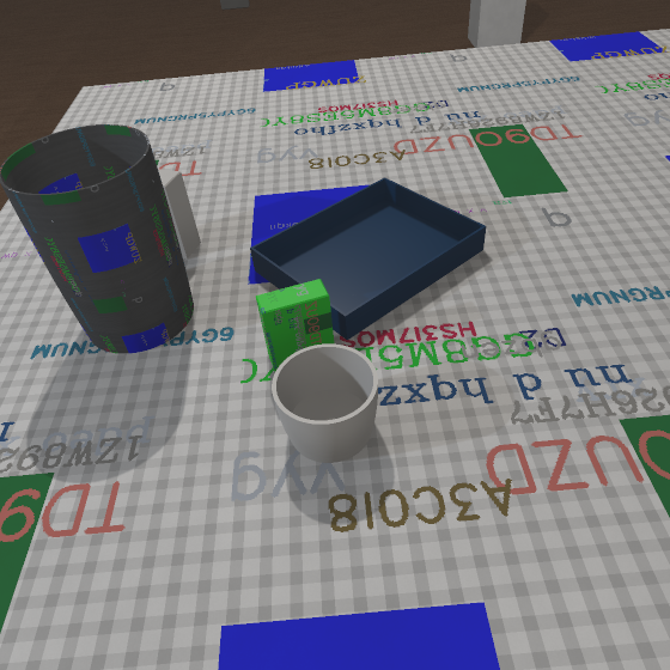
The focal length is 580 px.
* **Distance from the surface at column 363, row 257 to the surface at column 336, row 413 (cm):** 15.7
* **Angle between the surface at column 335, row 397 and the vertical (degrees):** 90
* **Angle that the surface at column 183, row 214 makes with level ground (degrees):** 90
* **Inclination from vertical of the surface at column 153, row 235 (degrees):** 1
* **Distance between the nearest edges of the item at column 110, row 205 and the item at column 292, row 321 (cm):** 6.7
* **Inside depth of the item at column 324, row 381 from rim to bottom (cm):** 3.3
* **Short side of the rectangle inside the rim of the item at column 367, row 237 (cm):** 10.5
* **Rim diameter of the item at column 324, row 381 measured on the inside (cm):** 5.2
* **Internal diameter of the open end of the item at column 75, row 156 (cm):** 8.3
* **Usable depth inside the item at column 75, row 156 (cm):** 12.2
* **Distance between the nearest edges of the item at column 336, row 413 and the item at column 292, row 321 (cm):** 2.6
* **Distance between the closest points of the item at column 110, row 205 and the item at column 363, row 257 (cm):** 5.1
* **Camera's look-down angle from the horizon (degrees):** 44
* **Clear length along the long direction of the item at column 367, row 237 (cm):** 13.7
